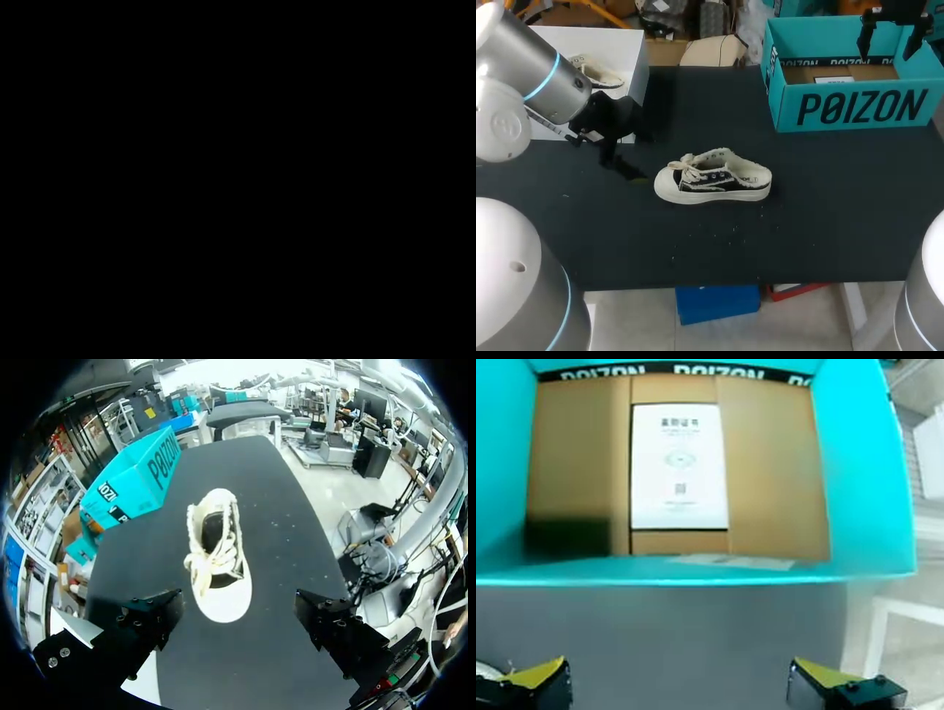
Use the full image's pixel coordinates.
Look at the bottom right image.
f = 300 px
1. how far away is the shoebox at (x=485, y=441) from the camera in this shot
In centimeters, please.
The depth is 23.5 centimeters.
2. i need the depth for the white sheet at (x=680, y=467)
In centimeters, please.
34.4 centimeters.
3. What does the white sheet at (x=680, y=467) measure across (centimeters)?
11.0 centimeters wide.
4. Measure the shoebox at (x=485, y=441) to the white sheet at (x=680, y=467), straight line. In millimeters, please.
I'd say 226 millimeters.
